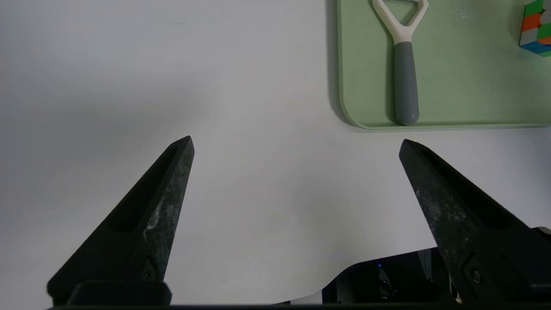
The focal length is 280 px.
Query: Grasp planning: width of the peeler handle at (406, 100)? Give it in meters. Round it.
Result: 0.02
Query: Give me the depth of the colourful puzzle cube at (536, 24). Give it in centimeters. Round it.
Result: 34
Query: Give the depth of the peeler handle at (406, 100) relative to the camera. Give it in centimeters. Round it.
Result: 28
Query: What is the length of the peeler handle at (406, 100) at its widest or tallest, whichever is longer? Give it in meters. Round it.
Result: 0.08
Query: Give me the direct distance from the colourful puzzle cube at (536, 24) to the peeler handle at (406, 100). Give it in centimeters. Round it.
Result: 23
